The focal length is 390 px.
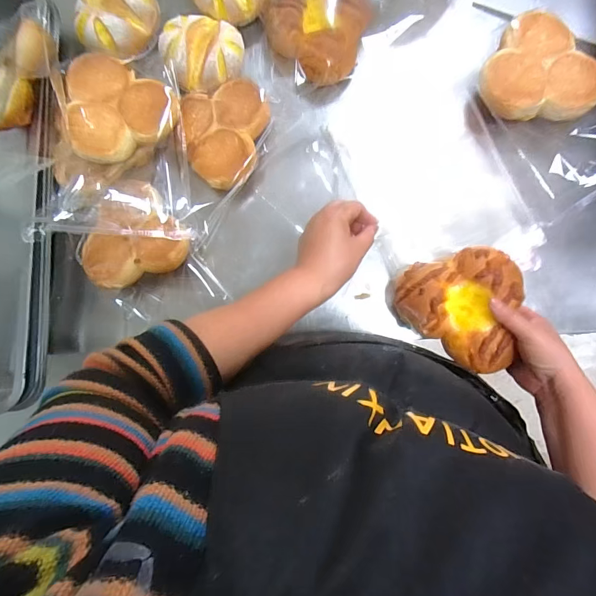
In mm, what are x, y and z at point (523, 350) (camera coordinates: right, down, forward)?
(241, 56, 413)

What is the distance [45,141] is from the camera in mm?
526

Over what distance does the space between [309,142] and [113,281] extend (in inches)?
13.01

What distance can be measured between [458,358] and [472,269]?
0.10m

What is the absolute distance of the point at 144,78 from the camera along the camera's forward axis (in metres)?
0.52

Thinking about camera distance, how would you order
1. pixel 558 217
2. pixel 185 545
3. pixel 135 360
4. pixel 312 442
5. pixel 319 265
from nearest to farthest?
pixel 185 545, pixel 312 442, pixel 135 360, pixel 319 265, pixel 558 217

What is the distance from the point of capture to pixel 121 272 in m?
0.51

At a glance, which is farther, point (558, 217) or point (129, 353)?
point (558, 217)

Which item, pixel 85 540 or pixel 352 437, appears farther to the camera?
pixel 352 437

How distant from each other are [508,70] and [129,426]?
22.81 inches

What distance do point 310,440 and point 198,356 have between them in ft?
0.50

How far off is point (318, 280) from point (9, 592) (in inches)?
11.71

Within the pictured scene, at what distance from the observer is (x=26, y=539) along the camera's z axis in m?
0.15

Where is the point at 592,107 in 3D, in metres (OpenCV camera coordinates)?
(0.376, -0.243, 0.493)

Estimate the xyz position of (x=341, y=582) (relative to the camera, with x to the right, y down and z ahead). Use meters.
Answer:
(0.016, 0.104, 0.141)

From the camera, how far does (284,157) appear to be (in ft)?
1.84

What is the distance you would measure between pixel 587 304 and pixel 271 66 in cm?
54.5

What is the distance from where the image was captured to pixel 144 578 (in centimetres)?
12.6

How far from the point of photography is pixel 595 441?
0.35 metres

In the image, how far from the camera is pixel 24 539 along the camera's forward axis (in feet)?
0.48

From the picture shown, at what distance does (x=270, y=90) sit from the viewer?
568 millimetres

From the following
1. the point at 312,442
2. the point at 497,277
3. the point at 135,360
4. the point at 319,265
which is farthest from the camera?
the point at 497,277

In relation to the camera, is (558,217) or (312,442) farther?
(558,217)
